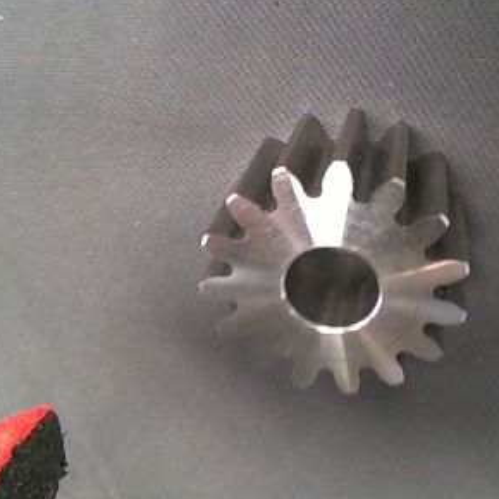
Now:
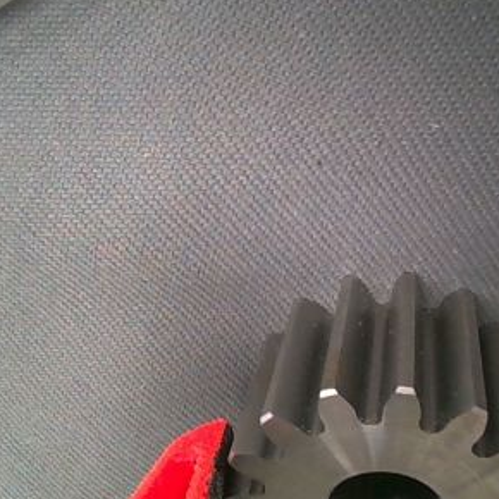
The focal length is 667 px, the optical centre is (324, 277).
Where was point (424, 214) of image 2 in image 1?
[363, 47]
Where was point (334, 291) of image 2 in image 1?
[294, 124]
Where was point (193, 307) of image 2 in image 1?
[178, 144]
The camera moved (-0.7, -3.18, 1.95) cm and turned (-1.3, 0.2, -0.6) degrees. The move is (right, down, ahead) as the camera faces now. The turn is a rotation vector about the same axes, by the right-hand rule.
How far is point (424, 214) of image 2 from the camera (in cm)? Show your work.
In image 1: (363, 47)
Lens distortion: small
Without the rotation = (363, 47) rotated by (1.3, -0.2, 0.6) degrees = (363, 30)
Shift in y = 30 − 214 = -184 px
Pixels from centre = 30 − 277 = -247 px
Depth = (focal length × move down − pixels from centre × move ahead) ÷ shift = (667 × (-3.18) − (-247) × 1.95) ÷ (-184) = (-2121.06 − (-481.65)) ÷ (-184) = -1639.41 ÷ (-184) = 8.9 cm
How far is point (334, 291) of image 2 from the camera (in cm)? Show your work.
In image 1: (294, 124)
Lens distortion: small
Without the rotation = (294, 124) rotated by (1.3, -0.2, 0.6) degrees = (293, 108)
Shift in y = 108 − 291 = -183 px
Pixels from centre = 108 − 277 = -169 px
Depth = (focal length × move down − pixels from centre × move ahead) ÷ shift = (667 × (-3.18) − (-169) × 1.95) ÷ (-183) = (-2121.06 − (-329.55)) ÷ (-183) = -1791.51 ÷ (-183) = 9.8 cm
